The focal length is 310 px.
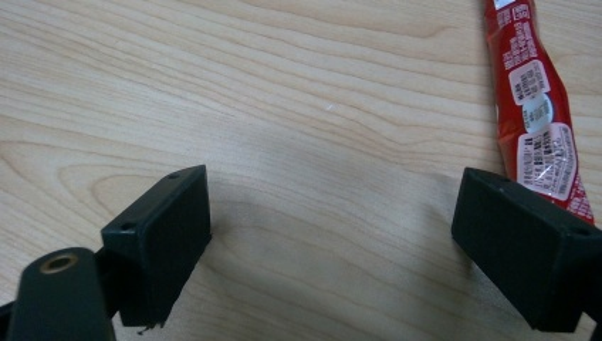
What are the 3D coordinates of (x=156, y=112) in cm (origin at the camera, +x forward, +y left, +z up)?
(12.5, 5.8, 2.3)

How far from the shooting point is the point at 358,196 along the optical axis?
0.352 feet

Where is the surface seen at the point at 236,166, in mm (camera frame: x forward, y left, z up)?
(113, 23, 1)

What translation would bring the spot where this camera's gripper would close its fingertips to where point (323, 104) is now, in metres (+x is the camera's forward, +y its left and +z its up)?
(0.014, 0.000, 0.033)

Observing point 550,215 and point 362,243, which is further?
point 362,243

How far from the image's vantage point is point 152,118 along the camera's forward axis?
123mm

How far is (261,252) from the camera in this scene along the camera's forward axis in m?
0.098

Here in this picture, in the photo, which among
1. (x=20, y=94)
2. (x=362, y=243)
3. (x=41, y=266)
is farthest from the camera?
(x=20, y=94)

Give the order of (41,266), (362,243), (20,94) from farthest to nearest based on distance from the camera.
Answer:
(20,94)
(362,243)
(41,266)

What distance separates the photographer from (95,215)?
0.104 meters

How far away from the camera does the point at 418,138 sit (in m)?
0.118

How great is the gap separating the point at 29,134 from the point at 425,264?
0.505ft

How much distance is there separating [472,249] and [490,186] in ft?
0.088

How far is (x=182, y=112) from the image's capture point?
0.409 ft

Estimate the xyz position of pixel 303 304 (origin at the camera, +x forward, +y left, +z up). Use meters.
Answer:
(0.092, -0.001, -0.040)

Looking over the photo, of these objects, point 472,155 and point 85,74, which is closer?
point 472,155

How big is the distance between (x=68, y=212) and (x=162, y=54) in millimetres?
78

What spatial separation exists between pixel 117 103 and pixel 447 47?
5.81 inches

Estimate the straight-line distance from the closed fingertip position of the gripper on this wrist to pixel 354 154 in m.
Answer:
0.017

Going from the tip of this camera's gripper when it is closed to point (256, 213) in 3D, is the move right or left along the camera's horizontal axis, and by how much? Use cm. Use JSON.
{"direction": "left", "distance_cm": 2.4}

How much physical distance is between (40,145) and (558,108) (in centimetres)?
19.0

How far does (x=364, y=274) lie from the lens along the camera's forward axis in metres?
0.096

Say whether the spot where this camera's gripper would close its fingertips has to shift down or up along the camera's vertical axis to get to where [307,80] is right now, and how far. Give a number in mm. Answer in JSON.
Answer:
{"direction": "up", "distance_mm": 45}

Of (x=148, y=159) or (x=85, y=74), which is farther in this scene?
(x=85, y=74)

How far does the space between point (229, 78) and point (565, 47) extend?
15.4cm

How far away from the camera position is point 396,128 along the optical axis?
0.395 ft

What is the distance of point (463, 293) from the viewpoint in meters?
0.093
